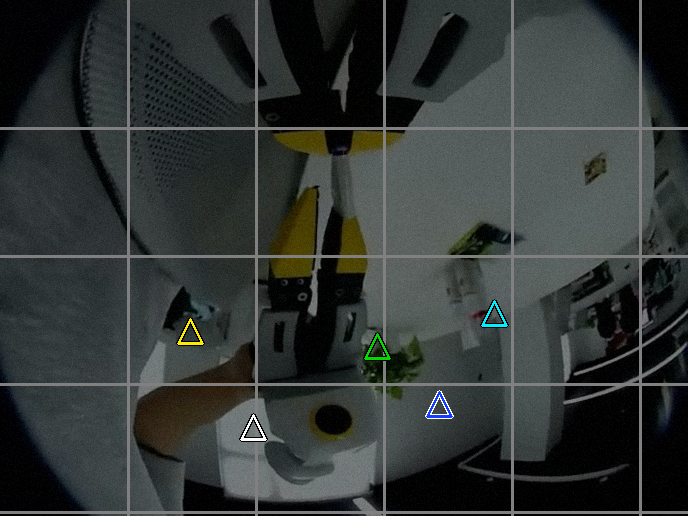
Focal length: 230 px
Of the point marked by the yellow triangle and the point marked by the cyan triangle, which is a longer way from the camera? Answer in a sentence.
Between the point marked by the yellow triangle and the point marked by the cyan triangle, the greater distance from the camera belongs to the point marked by the yellow triangle.

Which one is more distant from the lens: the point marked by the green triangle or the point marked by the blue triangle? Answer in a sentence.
Ranking the point marked by the green triangle and the point marked by the blue triangle by depth, the farther comes out as the point marked by the blue triangle.

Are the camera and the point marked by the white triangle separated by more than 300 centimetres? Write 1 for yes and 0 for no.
0

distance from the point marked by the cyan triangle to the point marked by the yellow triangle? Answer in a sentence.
The distance separating the point marked by the cyan triangle and the point marked by the yellow triangle is roughly 215.4 centimetres.

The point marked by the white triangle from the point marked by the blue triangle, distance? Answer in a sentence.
The point marked by the white triangle and the point marked by the blue triangle are 229.7 centimetres apart.

